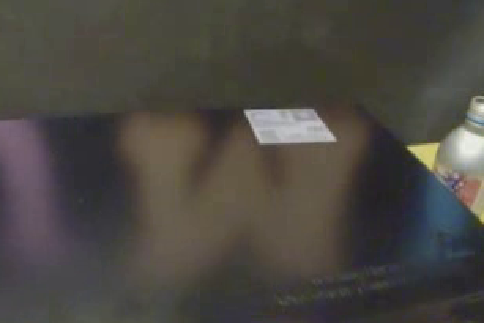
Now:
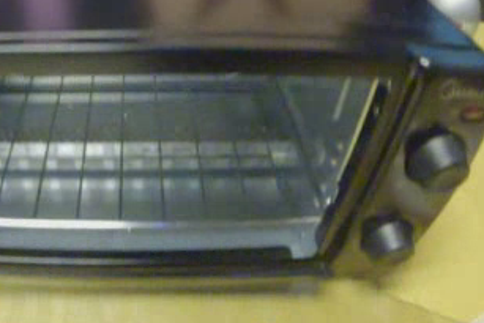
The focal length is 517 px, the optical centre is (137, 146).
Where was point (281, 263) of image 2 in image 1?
out of view
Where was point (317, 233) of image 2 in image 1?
out of view
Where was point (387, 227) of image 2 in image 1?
out of view
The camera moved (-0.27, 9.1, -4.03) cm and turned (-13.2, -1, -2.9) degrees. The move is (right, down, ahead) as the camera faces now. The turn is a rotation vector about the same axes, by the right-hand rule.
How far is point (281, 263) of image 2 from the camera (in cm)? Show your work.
In image 1: out of view, so can't triangulate
Depth by eye ≈ 31.4 cm
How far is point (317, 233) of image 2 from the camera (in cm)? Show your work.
In image 1: out of view, so can't triangulate
Depth by eye ≈ 30.6 cm
